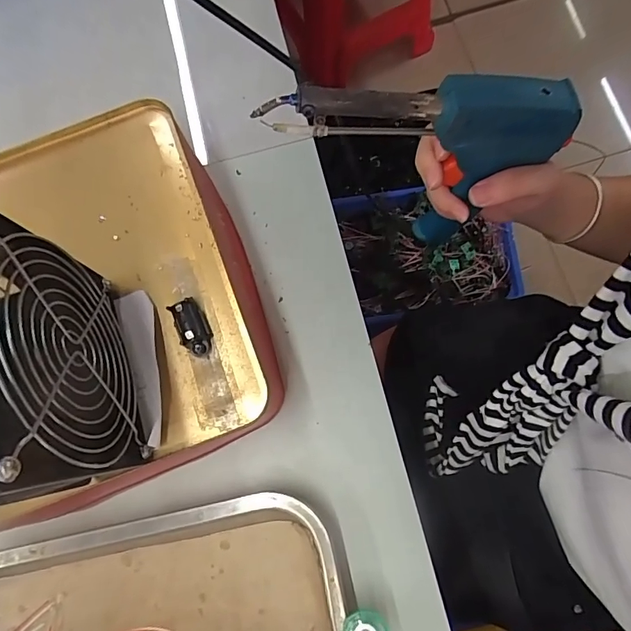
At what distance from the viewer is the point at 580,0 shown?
1.38 m

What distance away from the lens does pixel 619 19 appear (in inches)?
58.66

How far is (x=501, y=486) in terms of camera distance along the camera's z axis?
0.41m

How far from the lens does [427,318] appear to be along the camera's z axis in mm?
521

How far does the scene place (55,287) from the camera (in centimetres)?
24.5

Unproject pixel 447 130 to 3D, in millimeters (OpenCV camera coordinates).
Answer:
(74, -104, 244)

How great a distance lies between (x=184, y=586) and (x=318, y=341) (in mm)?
190

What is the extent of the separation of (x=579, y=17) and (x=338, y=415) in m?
1.74

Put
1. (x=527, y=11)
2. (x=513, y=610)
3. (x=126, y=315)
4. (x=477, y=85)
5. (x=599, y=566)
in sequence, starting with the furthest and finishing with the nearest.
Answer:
1. (x=527, y=11)
2. (x=513, y=610)
3. (x=599, y=566)
4. (x=126, y=315)
5. (x=477, y=85)

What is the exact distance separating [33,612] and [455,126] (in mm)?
410

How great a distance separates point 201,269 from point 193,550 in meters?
0.19

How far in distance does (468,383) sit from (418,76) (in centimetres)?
120.4

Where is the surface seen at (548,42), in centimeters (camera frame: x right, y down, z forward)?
(79.0, -92.4, 148.0)

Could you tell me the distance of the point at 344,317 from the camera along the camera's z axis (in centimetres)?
33.3

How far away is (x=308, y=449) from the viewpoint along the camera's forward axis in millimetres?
313

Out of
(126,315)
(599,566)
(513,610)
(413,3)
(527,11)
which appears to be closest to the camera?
(126,315)

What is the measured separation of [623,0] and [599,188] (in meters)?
1.65

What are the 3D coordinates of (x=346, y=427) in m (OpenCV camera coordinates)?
(0.022, 0.081, 0.316)

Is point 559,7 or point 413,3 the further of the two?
point 559,7

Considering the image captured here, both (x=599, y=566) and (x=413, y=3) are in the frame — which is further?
(x=413, y=3)

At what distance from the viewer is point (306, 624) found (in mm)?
281

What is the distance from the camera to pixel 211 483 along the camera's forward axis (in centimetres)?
30.7

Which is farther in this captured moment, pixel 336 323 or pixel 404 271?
pixel 404 271
